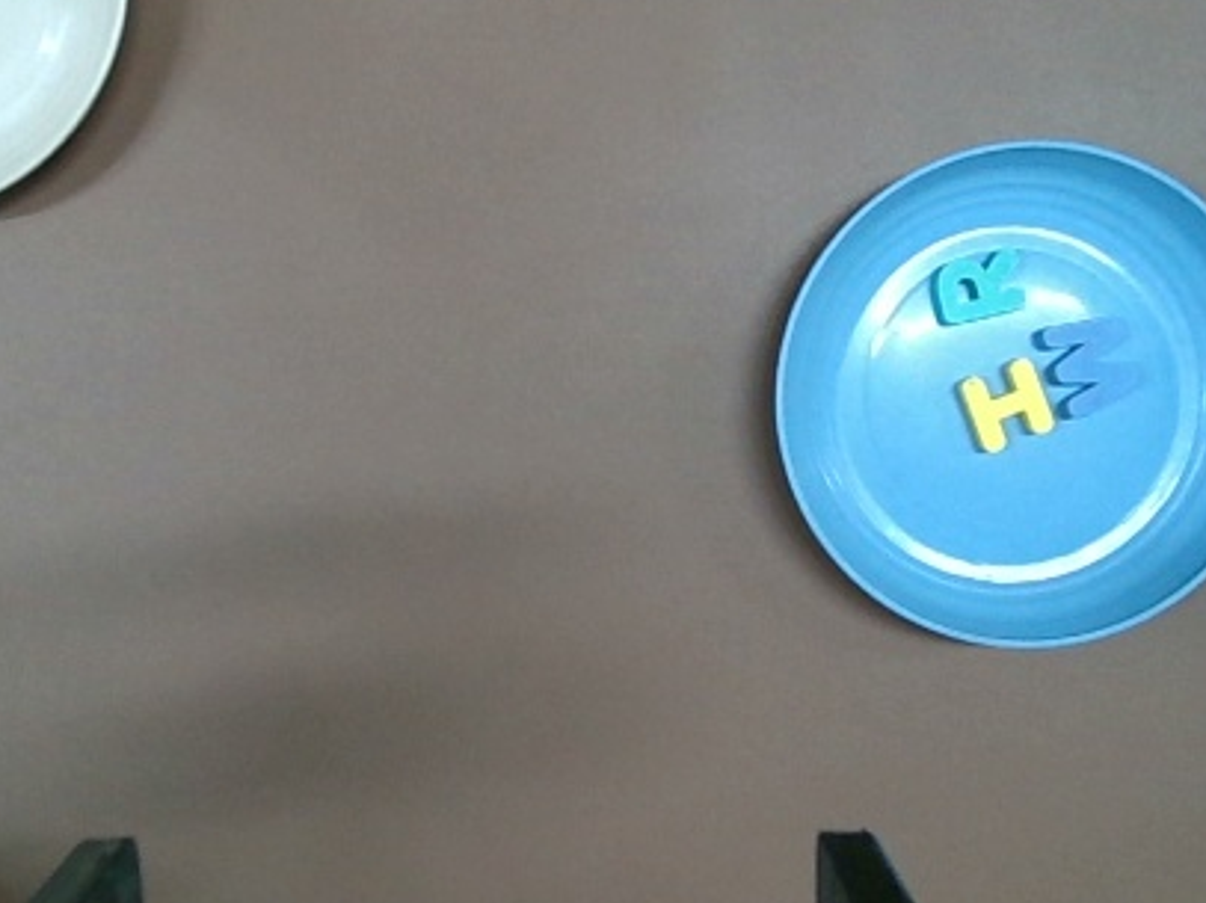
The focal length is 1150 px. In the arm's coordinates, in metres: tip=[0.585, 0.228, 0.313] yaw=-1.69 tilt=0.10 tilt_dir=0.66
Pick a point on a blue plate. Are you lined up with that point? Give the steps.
Blue plate: at (1035, 377)
Going straight down, the gripper lands at: (581, 543)
Offset right in the picture ≈ 0.185 m
Offset up in the picture ≈ 0.065 m
Picture right, in the arm's axes = (cos(yaw), sin(yaw)) = (cos(-1.69), sin(-1.69)) = (-0.119, -0.993)
Picture up, in the arm's axes = (-sin(yaw), cos(yaw)) = (0.993, -0.119)
Move = offset right × picture right + offset up × picture up = 0.185 × (-0.119, -0.993) + 0.065 × (0.993, -0.119) = (0.043, -0.191) m
Goal = tip + move = (0.585, 0.228) + (0.043, -0.191) = (0.628, 0.037) m
Length of the move = √(0.043² + (-0.191)²) = 0.196 m
Lined up (within 0.02 m)? 0.196 ≥ 0.02, so no
